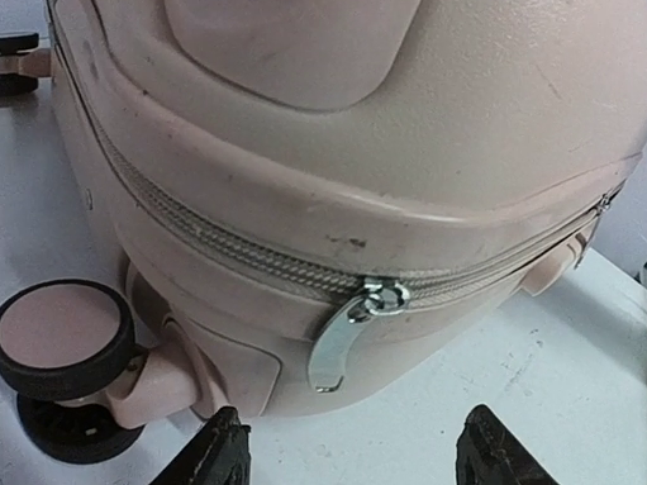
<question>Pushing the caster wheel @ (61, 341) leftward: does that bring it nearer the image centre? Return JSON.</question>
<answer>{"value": "no"}</answer>
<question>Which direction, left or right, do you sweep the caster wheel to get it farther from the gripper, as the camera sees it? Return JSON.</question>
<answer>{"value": "left"}</answer>
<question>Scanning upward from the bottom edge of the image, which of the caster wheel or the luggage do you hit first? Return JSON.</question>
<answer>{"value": "the caster wheel"}</answer>
